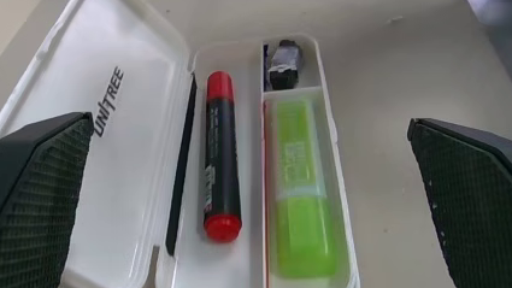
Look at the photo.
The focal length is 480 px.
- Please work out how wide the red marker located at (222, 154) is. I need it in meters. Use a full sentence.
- The red marker located at (222, 154) measures 0.016 meters across.
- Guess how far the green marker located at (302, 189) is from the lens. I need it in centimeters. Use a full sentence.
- The range from the camera to the green marker located at (302, 189) is 22.1 centimeters.
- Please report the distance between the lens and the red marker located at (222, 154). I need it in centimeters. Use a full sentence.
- Looking through the camera, the red marker located at (222, 154) is about 24.5 centimeters away.
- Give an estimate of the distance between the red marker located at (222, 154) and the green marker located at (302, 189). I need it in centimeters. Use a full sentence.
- The segment joining the red marker located at (222, 154) and the green marker located at (302, 189) has a length of 4.6 centimeters.
